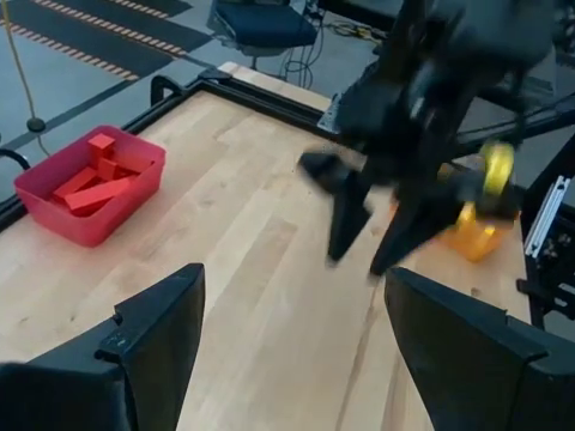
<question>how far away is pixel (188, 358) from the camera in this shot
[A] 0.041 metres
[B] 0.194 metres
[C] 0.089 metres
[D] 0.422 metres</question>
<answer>C</answer>
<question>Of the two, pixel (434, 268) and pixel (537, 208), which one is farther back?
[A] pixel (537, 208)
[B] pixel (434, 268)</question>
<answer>A</answer>
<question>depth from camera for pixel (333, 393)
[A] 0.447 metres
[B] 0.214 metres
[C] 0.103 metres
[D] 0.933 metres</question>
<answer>A</answer>
